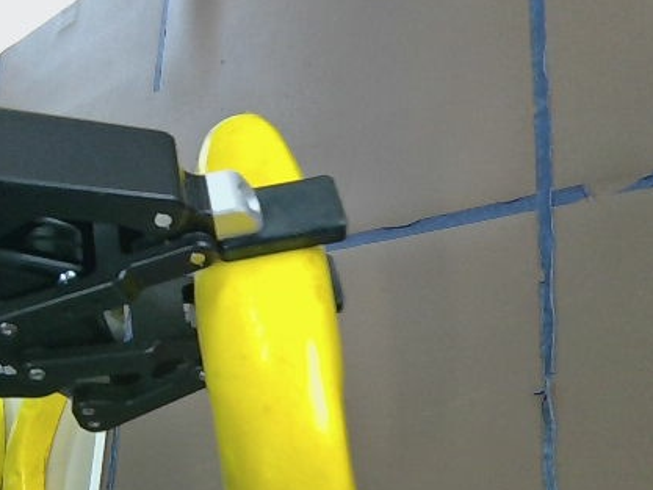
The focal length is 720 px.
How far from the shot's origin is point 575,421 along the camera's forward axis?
38.6cm

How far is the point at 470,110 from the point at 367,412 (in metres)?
0.208

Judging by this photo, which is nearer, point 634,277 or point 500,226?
point 634,277

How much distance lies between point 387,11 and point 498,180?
17.9 centimetres

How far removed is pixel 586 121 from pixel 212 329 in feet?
0.955

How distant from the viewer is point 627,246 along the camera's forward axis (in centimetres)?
39.7

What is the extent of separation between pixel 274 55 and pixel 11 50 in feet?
1.884

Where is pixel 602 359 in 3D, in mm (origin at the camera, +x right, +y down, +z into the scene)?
(144, 60, 388)

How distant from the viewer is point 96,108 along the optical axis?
0.816 m

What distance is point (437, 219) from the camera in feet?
1.568

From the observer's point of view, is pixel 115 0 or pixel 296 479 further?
pixel 115 0

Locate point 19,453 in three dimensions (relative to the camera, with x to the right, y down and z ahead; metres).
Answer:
(-0.300, 0.203, 0.677)

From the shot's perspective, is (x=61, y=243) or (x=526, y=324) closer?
(x=61, y=243)

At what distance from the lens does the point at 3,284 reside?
21.3 cm

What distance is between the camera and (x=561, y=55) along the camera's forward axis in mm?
454

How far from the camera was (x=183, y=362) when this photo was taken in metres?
0.255

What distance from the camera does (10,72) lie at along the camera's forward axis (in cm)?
100.3

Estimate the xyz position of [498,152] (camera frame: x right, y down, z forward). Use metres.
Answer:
(0.106, -0.057, 0.463)

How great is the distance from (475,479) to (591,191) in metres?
0.175

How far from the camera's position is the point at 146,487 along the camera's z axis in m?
0.591

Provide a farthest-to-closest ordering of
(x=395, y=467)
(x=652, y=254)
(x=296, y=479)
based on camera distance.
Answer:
1. (x=395, y=467)
2. (x=652, y=254)
3. (x=296, y=479)

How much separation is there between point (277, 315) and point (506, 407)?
0.763 feet

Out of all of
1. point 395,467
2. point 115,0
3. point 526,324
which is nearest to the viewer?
point 526,324
